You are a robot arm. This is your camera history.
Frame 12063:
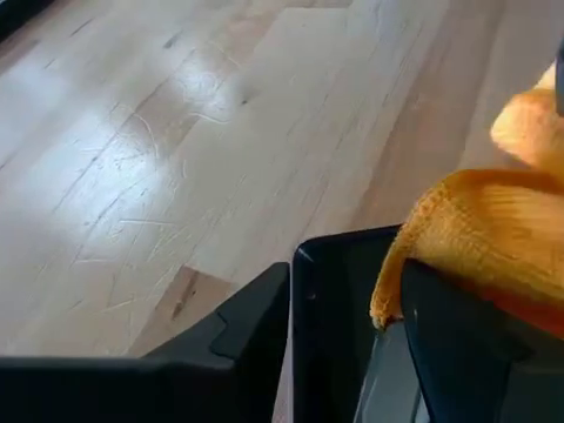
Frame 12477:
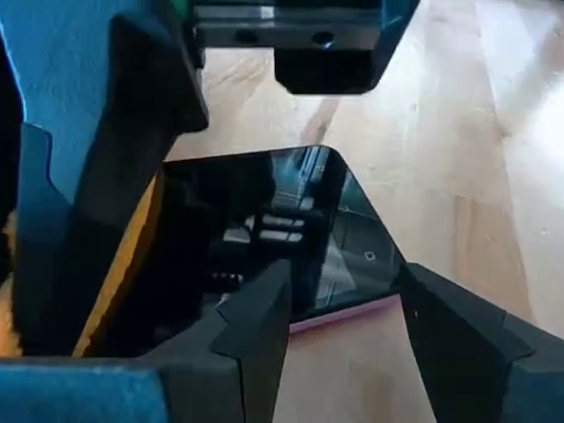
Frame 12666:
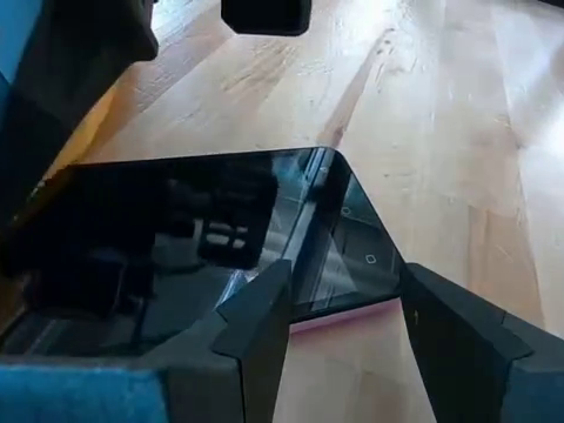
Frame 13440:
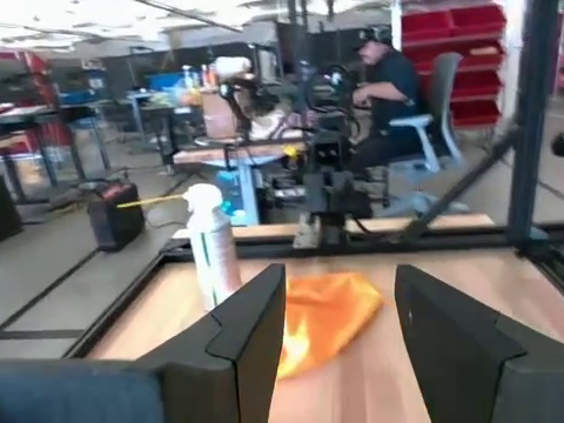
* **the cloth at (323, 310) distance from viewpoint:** 57.3 cm
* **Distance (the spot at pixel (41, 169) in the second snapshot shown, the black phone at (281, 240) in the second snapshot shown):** 6.2 cm
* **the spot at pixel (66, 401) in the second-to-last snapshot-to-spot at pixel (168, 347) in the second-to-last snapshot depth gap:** 2.5 cm
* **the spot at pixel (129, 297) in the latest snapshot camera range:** 71.4 cm
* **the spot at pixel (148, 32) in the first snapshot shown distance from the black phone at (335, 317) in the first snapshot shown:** 22.4 cm
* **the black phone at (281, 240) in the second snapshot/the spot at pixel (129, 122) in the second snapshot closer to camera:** the spot at pixel (129, 122) in the second snapshot
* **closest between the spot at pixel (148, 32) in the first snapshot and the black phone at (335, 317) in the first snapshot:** the black phone at (335, 317) in the first snapshot
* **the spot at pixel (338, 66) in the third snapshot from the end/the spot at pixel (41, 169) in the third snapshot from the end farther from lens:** the spot at pixel (338, 66) in the third snapshot from the end
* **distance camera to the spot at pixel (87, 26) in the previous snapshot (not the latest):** 12.4 cm
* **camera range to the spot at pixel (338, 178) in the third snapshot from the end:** 13.5 cm
